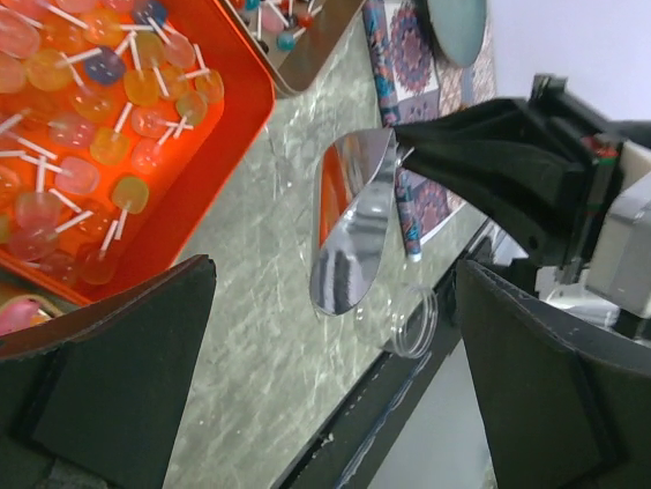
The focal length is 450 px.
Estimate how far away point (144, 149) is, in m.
0.294
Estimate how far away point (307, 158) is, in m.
0.433
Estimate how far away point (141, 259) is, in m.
0.273
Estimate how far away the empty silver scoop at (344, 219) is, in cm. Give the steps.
True size ≈ 3.1 cm
Opposite edges: (316, 216), (388, 224)
Size in pixels = √((388 - 316)² + (224 - 216)²) = 72 px
Depth = focal length · true size / size in pixels = 450 · 3.1 / 72 = 19.4 cm
